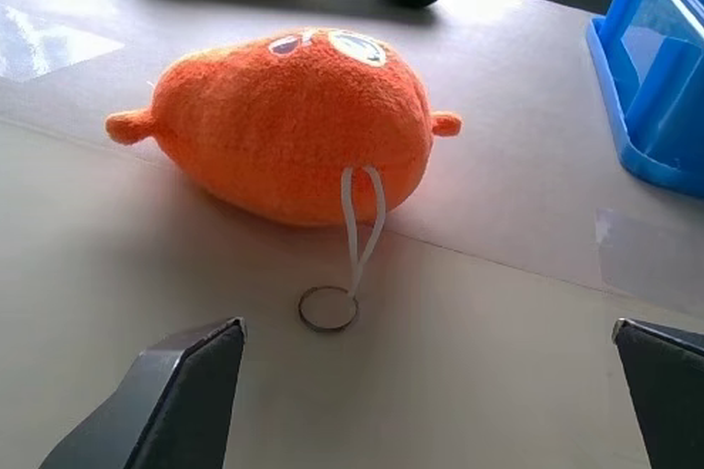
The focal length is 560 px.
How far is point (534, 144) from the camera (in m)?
0.30
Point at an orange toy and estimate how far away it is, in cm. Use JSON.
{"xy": [279, 122], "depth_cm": 17.5}
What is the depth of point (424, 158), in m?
0.19
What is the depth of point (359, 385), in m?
0.17
